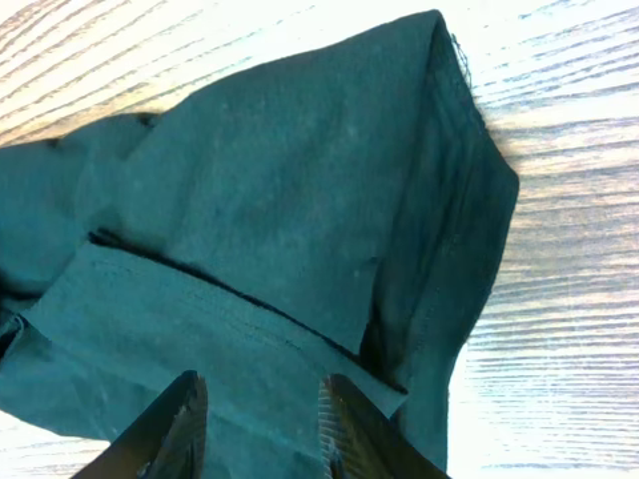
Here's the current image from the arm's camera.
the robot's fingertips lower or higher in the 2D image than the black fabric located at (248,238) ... lower
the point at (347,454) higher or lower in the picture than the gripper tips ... lower
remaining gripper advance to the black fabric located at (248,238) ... 9.0cm
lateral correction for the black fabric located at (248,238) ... left: 0.6cm
